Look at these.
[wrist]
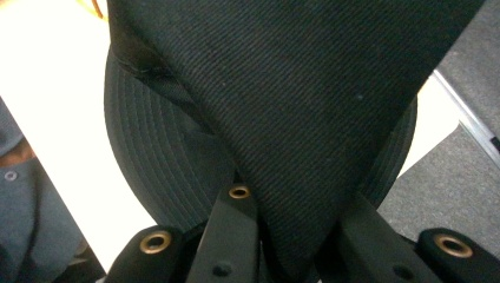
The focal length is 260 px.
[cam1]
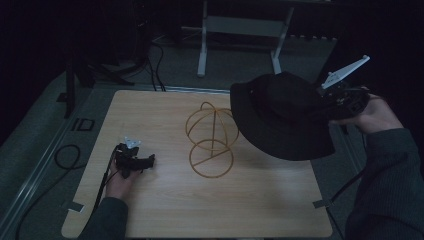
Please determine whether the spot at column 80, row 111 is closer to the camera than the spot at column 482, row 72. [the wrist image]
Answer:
Yes
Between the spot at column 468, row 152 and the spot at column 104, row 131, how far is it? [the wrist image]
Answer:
142.2 cm
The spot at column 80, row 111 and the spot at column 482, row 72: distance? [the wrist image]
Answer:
160.3 cm
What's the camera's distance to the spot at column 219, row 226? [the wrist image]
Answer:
6.7 cm
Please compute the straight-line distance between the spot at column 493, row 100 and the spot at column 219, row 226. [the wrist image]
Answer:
159.3 cm
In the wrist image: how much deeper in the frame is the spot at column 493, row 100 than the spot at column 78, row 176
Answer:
79.4 cm
